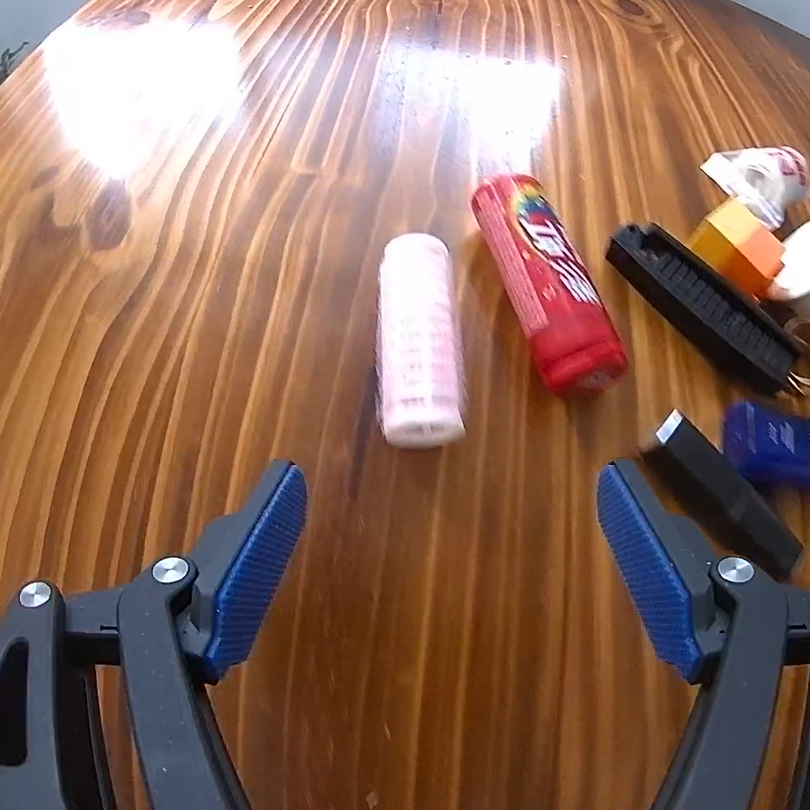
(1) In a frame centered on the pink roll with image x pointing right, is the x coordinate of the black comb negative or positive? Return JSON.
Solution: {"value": "positive"}
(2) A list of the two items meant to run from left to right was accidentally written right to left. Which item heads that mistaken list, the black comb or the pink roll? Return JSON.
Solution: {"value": "the black comb"}
